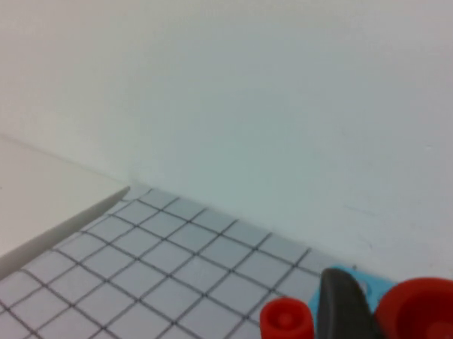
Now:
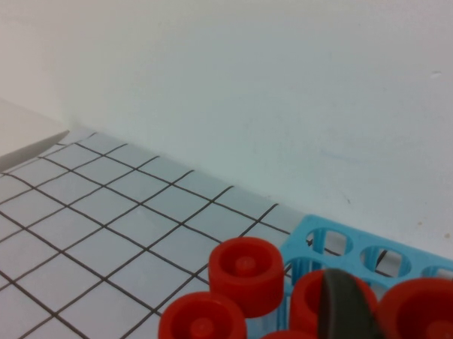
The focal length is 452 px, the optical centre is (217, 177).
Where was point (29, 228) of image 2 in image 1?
[110, 280]
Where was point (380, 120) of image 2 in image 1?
[389, 183]
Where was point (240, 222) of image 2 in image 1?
[279, 267]
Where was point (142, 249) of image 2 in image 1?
[201, 295]
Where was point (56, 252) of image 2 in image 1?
[134, 301]
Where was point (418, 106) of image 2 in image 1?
[419, 173]
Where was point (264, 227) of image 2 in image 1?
[300, 272]
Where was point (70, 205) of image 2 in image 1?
[140, 258]
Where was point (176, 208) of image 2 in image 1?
[225, 256]
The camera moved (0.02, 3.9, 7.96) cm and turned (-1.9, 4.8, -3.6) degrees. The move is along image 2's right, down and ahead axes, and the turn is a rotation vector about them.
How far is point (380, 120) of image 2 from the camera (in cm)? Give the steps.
In image 1: (389, 183)
Lens distortion: small
With the camera's turn undone = (389, 183) rotated by (1.9, -4.8, 3.6) degrees = (347, 177)
Shift in y = 177 − 120 = 57 px
Pixels from centre = 177 − 177 = 0 px
Depth = (focal length × move down − pixels from centre × move ahead) / shift = (452 × 3.9 − 0 × 7.96) / 57 = (1762.8 − 0) / 57 = 1762.8 / 57 = 30.9 cm
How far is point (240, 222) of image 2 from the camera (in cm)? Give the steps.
In image 1: (279, 267)
Lens distortion: small
With the camera's turn undone = (279, 267) rotated by (1.9, -4.8, 3.6) degrees = (235, 253)
Shift in y = 253 − 222 = 31 px
Pixels from centre = 253 − 177 = 76 px
Depth = (focal length × move down − pixels from centre × move ahead) / shift = (452 × 3.9 − 76 × 7.96) / 31 = (1762.8 − 604.96) / 31 = 1157.84 / 31 = 37.3 cm
